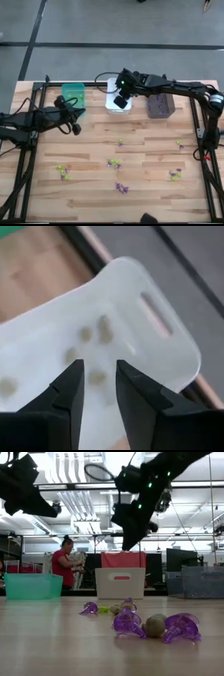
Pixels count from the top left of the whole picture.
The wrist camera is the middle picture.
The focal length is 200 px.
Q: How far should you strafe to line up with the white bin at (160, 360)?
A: right 3.0 inches
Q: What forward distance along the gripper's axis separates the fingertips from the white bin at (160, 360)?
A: approx. 4.3 inches
